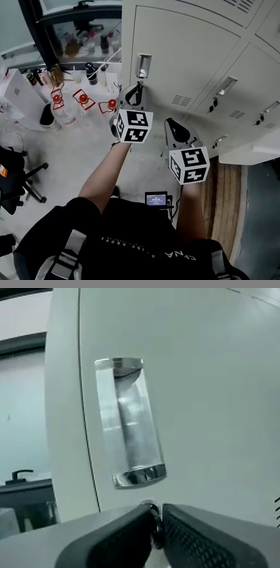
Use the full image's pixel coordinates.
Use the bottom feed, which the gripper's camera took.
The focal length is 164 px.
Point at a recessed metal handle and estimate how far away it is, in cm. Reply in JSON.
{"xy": [128, 421], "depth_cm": 13.2}
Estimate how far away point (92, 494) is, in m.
0.114
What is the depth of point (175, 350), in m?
0.160
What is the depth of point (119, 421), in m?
0.130
